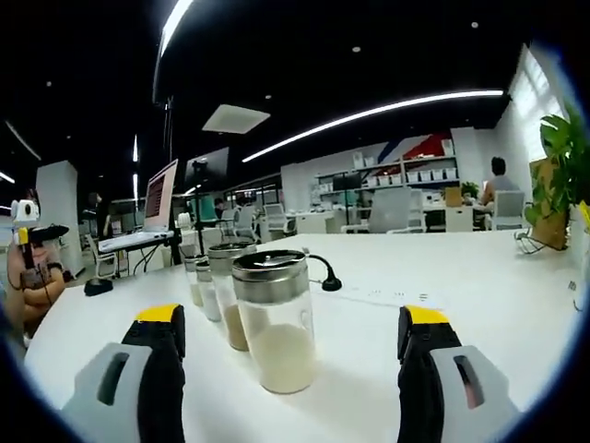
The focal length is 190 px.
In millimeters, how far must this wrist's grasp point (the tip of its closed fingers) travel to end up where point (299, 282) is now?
16

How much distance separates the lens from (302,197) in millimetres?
5396

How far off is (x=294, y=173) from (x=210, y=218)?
12.904 ft

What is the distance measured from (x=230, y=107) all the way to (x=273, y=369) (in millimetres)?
3133

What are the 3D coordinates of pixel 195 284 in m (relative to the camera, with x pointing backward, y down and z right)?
(-0.302, 0.113, -0.172)

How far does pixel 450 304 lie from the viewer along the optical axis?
19.7 centimetres

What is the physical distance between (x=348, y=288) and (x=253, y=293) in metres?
0.269

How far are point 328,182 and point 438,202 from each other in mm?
3279

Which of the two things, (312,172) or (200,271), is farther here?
(312,172)

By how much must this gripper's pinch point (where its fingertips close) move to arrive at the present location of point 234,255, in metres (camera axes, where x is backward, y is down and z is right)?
(-0.060, -0.021, -0.070)

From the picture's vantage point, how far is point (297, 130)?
398.3 cm

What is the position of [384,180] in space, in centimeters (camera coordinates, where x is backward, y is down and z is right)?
(-455.1, -104.0, 235.1)

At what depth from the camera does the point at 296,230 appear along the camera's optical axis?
382.4 centimetres

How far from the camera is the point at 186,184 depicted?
6.041ft

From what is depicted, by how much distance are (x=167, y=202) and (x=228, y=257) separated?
51.6cm

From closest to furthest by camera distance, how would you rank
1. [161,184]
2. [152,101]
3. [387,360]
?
[387,360], [152,101], [161,184]

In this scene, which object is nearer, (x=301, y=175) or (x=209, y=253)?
(x=209, y=253)

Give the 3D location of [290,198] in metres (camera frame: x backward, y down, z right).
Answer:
(-5.469, -0.620, -0.065)

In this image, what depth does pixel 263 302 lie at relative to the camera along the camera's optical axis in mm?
119

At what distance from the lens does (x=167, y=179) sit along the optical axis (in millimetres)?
579

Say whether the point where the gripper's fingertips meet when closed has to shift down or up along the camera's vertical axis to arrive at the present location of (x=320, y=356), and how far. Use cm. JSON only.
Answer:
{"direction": "down", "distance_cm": 8.9}

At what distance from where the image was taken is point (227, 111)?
8.457 feet

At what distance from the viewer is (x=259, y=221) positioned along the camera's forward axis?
4.216 meters

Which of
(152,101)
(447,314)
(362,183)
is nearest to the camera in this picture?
(447,314)

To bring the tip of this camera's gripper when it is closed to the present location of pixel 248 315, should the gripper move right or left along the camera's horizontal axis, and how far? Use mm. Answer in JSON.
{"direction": "left", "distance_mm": 43}

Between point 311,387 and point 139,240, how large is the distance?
1.928ft

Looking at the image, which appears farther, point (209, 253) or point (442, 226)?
point (442, 226)
